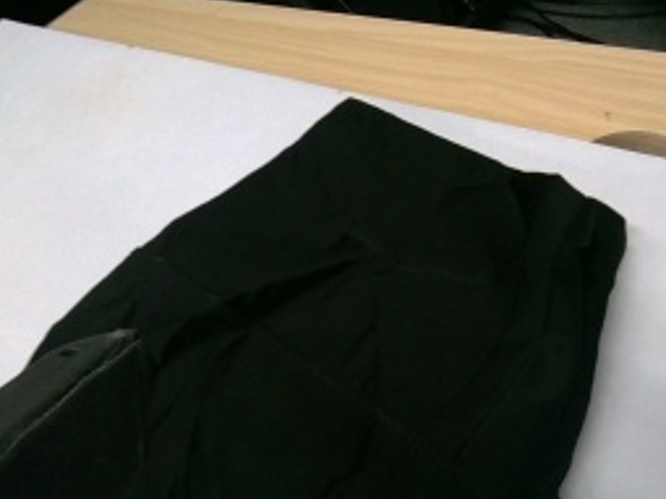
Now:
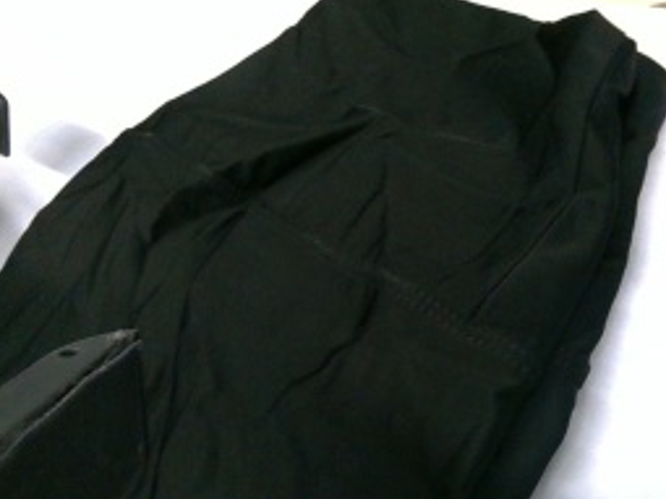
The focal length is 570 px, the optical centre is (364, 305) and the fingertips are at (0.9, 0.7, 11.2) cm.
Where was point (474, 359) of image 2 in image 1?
[458, 498]
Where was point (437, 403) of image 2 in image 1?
out of view
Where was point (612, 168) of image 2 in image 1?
[575, 317]
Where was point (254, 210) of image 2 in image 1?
[257, 334]
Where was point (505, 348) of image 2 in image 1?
[485, 488]
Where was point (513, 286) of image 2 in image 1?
[492, 427]
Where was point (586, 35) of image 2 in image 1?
[551, 196]
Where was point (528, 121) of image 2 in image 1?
[503, 262]
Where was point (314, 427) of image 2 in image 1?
out of view
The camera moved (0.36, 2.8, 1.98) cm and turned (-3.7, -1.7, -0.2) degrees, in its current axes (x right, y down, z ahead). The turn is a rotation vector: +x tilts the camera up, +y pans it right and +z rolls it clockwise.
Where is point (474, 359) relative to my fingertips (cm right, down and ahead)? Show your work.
In image 1: (458, 498)
Lens distortion: small
Corrected for the turn = (458, 498) rotated by (3.7, 1.7, 0.2) degrees = (473, 459)
Shift in y = 459 - 359 = 100 px
Pixels from centre = 459 - 305 = 154 px
Depth = (focal length * move down - pixels from centre * move ahead) / shift = (570 * 2.8 - 154 * 1.98) / 100 = (1596 - 304.92) / 100 = 1291.08 / 100 = 12.9 cm
Right of the camera = (x - centre x) * depth / focal length = (474 - 364) * 12.9 / 570 = 2.5 cm
Down from the camera = (y - centre y) * depth / focal length = (359 - 305) * 12.9 / 570 = 1.2 cm
From the fingertips = (right, down, depth) - fingertips = (2.5, 1.2, 12.9) - (0.9, 0.7, 11.2) = (1.6, 0.5, 1.7) cm
Between the fingers? maybe
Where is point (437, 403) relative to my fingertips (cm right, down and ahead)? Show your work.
In image 1: out of view, so can't triangulate
Depth by eye ≈ 12.8 cm
Right of the camera = (x - centre x) * depth / focal length = (437 - 364) * 12.8 / 570 = 1.6 cm
Down from the camera = (y - centre y) * depth / focal length = (403 - 305) * 12.8 / 570 = 2.2 cm
From the fingertips = (right, down, depth) - fingertips = (1.6, 2.2, 12.8) - (0.9, 0.7, 11.2) = (0.7, 1.5, 1.6) cm
Between the fingers? no
